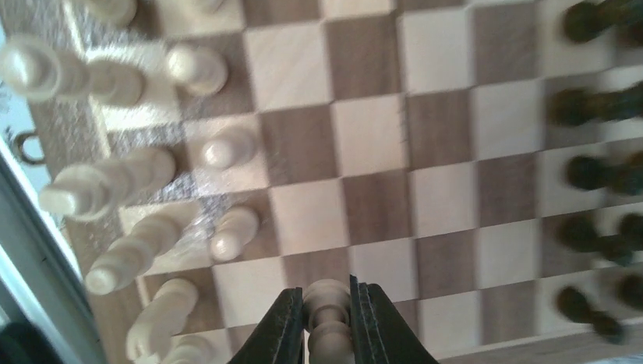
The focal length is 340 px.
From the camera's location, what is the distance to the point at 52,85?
8.6cm

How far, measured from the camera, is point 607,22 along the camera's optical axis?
0.396 ft

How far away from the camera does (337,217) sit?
143mm

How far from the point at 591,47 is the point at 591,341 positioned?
0.142 metres

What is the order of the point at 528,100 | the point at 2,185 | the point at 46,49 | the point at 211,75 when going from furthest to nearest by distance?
the point at 2,185
the point at 528,100
the point at 211,75
the point at 46,49

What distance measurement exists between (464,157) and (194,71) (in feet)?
0.361

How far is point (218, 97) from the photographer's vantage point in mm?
131

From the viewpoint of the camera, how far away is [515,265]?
0.154 metres

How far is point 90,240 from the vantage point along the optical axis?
13.9 cm

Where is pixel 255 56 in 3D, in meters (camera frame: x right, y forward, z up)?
(-0.025, 0.129, 0.048)

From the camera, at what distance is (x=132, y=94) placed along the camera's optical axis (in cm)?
12.4

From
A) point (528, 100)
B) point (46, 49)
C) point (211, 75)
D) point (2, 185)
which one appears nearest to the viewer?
point (46, 49)

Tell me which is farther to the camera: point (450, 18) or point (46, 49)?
point (450, 18)

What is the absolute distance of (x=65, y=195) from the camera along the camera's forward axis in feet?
0.266

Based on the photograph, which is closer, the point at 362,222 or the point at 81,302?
the point at 362,222

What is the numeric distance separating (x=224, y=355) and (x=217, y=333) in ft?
0.037

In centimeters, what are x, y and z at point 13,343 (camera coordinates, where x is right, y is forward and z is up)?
(-15.1, 16.4, -7.9)

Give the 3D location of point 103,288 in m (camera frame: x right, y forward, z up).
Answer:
(-0.065, 0.099, -0.032)

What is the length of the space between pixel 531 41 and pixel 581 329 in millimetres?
142

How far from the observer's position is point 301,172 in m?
0.138

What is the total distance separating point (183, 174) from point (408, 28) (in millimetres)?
107

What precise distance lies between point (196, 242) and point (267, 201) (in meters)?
0.036

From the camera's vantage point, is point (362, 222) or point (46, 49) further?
point (362, 222)
